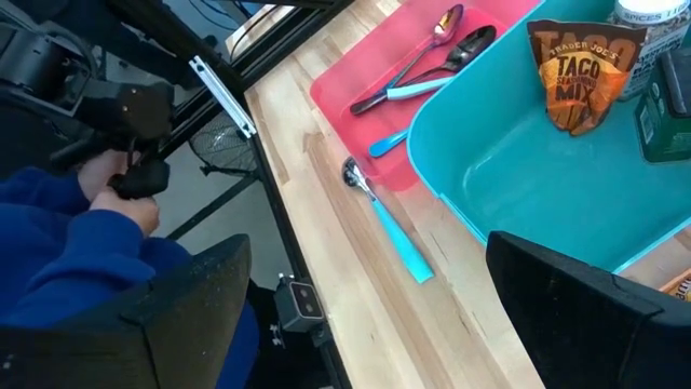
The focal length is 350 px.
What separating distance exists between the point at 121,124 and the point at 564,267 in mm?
360

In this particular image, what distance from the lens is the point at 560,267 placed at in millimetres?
78

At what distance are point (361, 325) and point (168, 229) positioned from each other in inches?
74.38

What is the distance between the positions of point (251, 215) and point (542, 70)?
1.545 m

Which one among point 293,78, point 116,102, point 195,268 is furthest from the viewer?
point 293,78

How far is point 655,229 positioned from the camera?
28.8 centimetres

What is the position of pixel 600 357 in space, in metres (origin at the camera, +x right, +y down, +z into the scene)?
(0.049, 0.032, 0.067)

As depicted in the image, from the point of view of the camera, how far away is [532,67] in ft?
1.072

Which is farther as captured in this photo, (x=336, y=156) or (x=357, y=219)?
(x=336, y=156)

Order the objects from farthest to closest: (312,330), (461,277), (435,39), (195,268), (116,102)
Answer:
1. (435,39)
2. (312,330)
3. (461,277)
4. (116,102)
5. (195,268)

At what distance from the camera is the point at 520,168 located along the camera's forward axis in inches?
14.15

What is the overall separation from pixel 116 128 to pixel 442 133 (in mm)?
305

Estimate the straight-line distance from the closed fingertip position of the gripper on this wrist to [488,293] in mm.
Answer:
269

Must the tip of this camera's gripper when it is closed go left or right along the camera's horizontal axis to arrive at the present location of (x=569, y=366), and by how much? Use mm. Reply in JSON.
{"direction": "right", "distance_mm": 38}

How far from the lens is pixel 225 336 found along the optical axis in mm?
88

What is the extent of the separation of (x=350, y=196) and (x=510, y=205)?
0.187 metres

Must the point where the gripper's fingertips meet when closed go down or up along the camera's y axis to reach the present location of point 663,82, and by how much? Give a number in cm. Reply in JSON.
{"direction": "up", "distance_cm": 10.1}

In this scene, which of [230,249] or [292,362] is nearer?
[230,249]

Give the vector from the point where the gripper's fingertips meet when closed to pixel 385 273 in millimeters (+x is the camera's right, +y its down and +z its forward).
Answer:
(36, 72, 280)

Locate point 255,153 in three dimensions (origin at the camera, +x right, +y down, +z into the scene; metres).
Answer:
(-0.143, -0.062, 0.570)

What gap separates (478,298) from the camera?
335mm

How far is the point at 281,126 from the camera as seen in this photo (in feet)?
1.853

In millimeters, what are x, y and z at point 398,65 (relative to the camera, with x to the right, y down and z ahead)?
(78, -179, 496)

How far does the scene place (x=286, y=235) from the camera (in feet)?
1.563

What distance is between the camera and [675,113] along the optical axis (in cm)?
24.8

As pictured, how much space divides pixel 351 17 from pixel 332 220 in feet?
1.163

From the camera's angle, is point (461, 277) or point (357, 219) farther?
point (357, 219)
